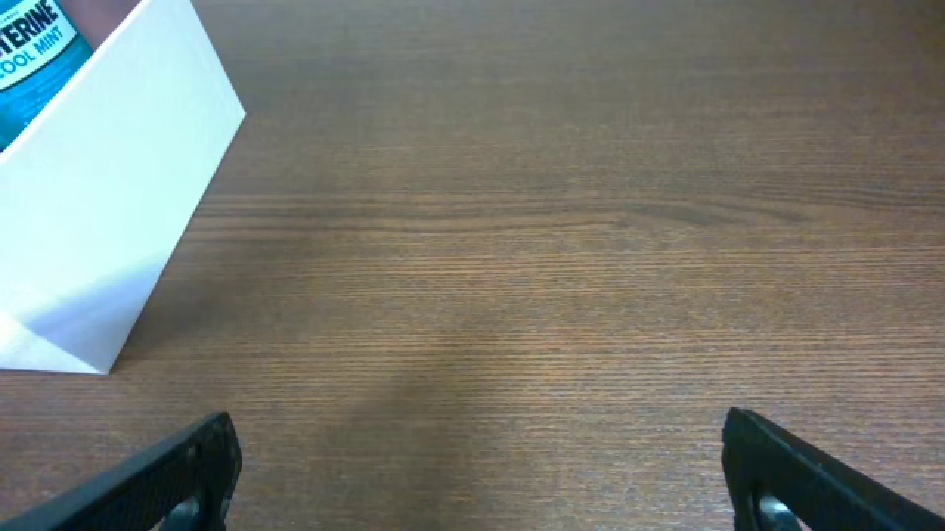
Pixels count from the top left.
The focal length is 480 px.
The gripper is lined up with the teal mouthwash bottle once it moves 8.2 inches to the left and 2.8 inches up.
The distance between the lens and the teal mouthwash bottle is 9.1 inches.
